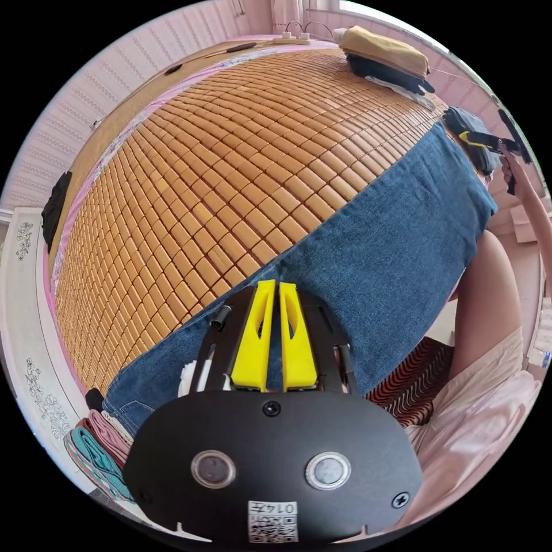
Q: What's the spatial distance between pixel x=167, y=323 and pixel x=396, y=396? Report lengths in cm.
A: Around 47.4cm
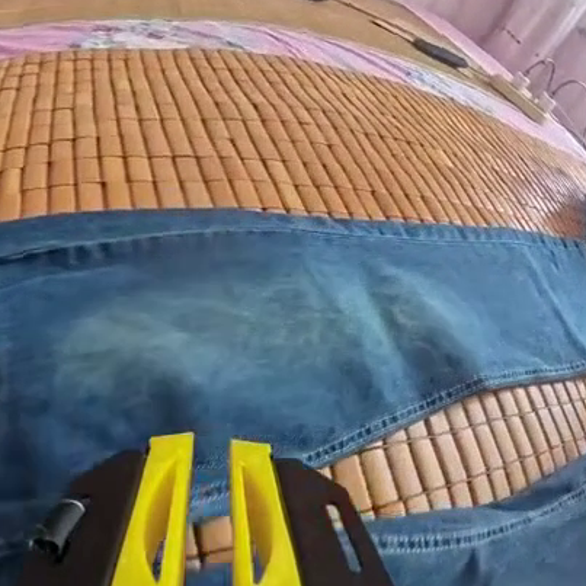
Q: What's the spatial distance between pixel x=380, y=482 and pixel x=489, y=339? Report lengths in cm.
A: Around 19.2cm
